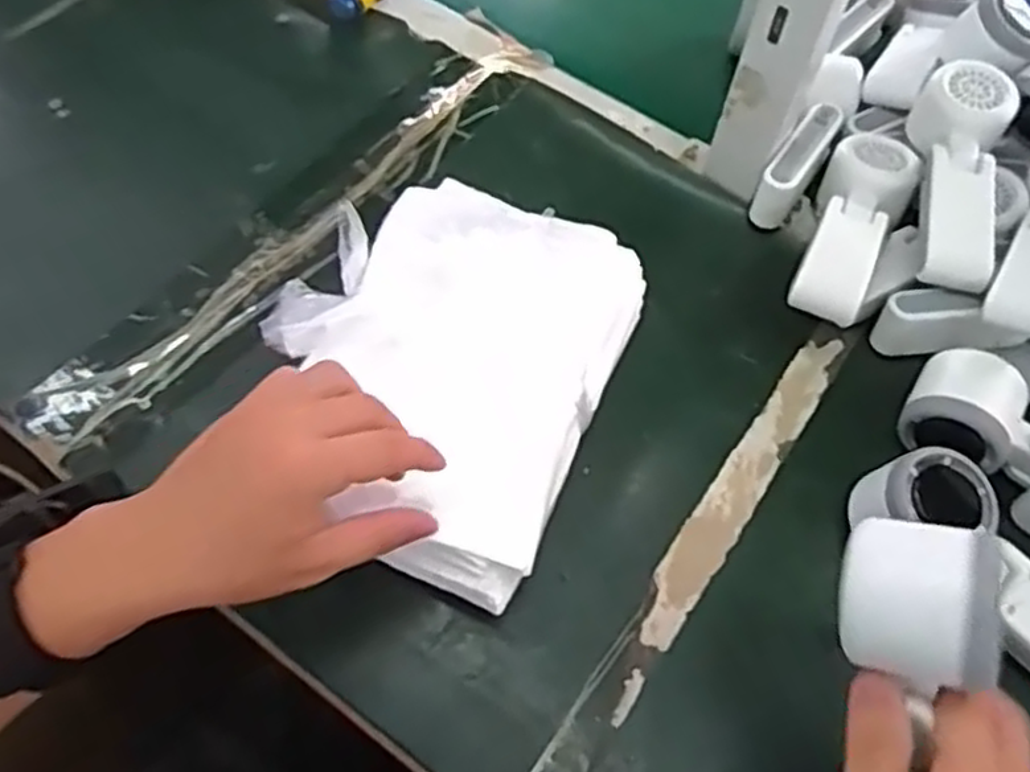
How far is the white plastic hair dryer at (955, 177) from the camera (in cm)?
54.8
